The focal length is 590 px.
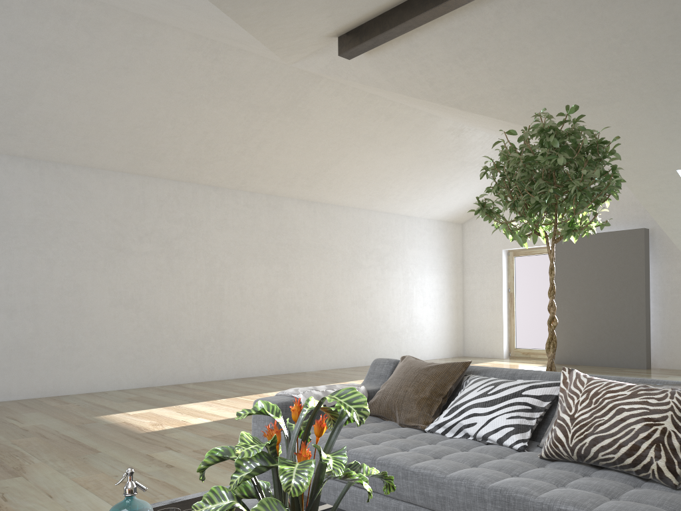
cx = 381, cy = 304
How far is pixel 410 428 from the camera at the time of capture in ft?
9.20

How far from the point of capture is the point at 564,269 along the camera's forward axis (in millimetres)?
10345

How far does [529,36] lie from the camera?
5214 mm

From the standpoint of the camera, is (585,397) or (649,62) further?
(649,62)

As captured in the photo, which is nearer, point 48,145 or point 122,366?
point 48,145

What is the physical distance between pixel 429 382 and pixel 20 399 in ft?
19.1

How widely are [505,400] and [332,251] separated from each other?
301 inches

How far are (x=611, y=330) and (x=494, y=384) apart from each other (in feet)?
25.7

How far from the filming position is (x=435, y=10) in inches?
195

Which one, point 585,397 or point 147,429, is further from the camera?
point 147,429

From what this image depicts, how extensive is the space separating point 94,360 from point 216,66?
3.82 metres

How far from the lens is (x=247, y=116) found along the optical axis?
714 cm

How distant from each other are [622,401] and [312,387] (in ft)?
5.20

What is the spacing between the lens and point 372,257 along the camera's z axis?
10552mm

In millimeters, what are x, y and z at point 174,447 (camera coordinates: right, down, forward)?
(-1493, 1032, 4263)

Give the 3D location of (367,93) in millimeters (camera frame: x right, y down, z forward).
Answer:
(-174, -2628, 7355)

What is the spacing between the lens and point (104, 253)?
7.38 metres

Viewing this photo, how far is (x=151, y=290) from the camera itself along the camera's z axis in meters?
7.78

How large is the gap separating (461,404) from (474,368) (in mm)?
396

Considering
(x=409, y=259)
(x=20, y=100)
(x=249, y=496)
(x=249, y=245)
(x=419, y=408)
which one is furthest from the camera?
(x=409, y=259)

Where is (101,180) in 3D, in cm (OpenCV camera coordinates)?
(-349, -154, 736)

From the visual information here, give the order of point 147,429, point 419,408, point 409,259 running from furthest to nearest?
1. point 409,259
2. point 147,429
3. point 419,408

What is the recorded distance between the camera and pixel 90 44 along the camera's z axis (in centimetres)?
554
